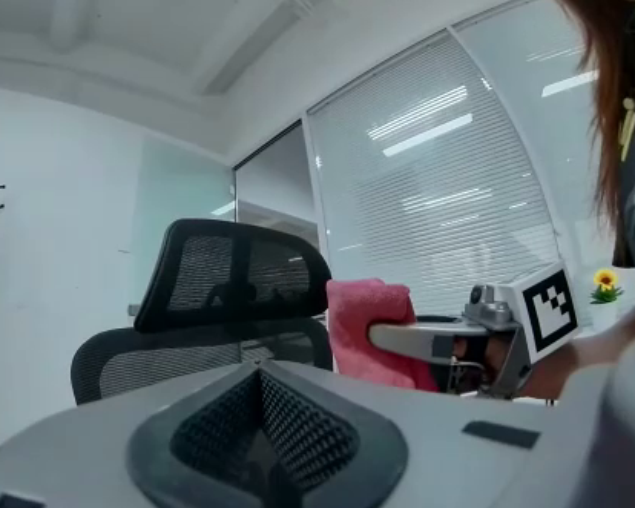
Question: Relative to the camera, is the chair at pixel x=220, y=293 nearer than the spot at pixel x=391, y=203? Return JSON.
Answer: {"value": true}

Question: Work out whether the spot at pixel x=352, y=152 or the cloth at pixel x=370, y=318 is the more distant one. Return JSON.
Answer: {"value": "spot at pixel x=352, y=152"}

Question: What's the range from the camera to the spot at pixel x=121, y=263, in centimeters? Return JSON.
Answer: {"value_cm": 117.9}

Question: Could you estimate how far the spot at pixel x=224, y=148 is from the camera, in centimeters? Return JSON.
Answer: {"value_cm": 213.7}

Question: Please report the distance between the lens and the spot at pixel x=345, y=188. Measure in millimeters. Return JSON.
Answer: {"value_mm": 1394}

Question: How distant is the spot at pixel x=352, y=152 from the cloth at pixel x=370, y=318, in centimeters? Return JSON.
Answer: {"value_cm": 135.6}

